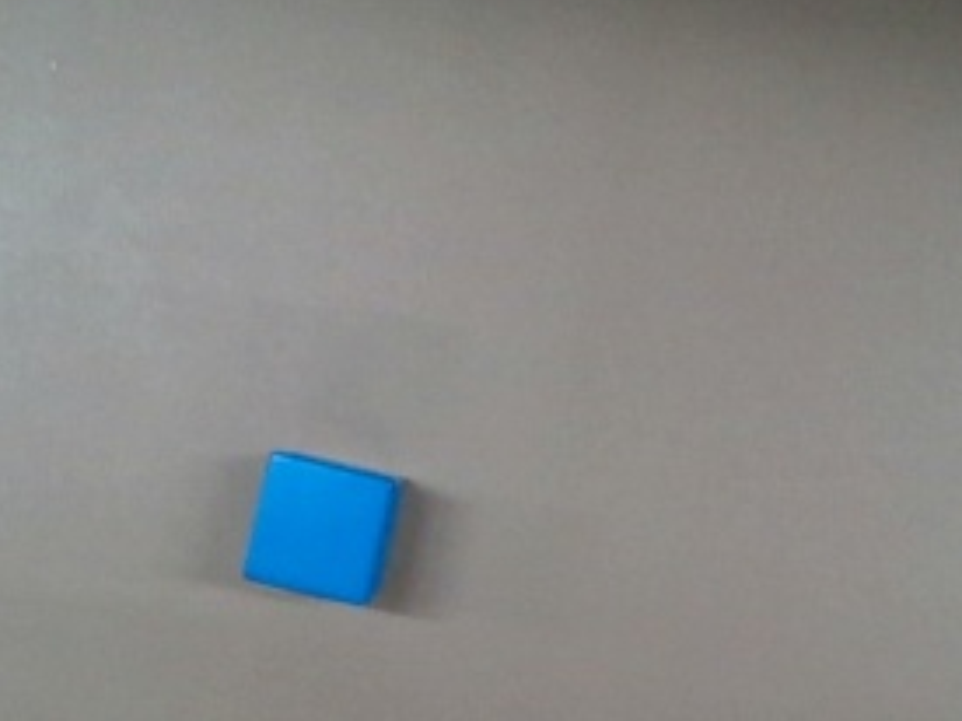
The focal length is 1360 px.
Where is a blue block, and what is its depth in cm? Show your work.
Location: (323, 537)
Edges: (256, 513), (389, 544)
Size in the image = √((389 − 256)² + (544 − 513)²) = 137 px
Actual size ≈ 5.1 cm
Distance from the camera = focal length × actual size / size in the image = 1360 × 5.1 / 137 = 50.6 cm
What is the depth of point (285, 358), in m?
0.562
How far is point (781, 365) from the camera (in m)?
0.558
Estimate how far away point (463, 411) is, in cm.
56.0
